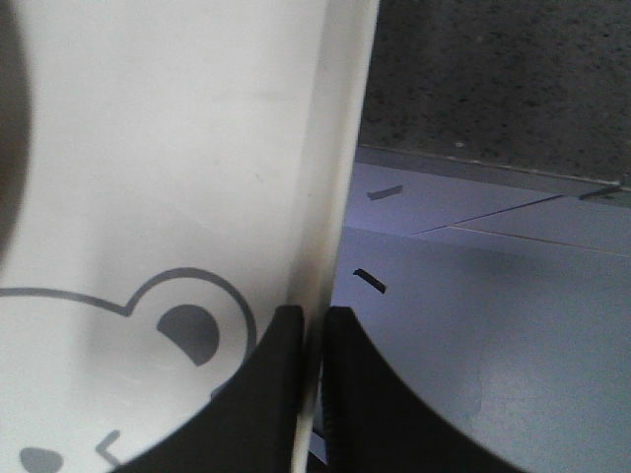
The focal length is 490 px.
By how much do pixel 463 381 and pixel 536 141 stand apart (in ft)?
2.680

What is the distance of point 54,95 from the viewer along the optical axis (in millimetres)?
149

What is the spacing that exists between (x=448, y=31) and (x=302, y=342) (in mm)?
203

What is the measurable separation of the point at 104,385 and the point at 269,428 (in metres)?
0.095

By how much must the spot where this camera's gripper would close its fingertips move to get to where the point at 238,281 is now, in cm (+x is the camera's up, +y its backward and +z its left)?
(1.3, -2.2, 2.3)

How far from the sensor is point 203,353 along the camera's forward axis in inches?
5.53

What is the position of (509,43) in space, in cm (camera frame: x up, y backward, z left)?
(9.1, -25.1, -9.9)

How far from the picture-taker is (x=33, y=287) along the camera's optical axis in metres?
0.147

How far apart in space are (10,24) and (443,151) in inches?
7.39

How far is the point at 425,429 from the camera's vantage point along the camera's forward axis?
2.73 inches

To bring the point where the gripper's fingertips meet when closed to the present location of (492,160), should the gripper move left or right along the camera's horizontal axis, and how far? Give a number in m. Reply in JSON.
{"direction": "right", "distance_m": 0.090}

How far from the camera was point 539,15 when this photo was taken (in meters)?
0.251

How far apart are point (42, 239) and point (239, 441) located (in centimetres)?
11.5

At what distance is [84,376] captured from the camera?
0.476 ft

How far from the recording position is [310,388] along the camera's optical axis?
0.114 m

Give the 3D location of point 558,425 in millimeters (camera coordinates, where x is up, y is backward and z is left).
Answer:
(-389, -946, -465)

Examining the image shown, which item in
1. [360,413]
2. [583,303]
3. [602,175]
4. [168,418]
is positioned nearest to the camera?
[360,413]

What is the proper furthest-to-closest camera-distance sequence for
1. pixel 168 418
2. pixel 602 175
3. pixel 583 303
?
1. pixel 583 303
2. pixel 602 175
3. pixel 168 418

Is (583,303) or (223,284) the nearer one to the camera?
(223,284)

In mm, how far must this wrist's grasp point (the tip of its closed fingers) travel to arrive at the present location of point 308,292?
15

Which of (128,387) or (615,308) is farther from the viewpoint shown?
(615,308)

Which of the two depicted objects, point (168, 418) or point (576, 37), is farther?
point (576, 37)

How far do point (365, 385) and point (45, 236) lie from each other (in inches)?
4.54

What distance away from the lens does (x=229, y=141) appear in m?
0.147

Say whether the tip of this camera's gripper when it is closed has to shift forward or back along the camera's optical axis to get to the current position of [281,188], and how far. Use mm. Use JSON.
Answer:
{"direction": "forward", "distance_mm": 25}

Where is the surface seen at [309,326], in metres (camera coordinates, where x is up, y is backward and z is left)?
(-0.025, -0.118, 0.002)

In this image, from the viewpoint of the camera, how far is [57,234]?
14.9 centimetres
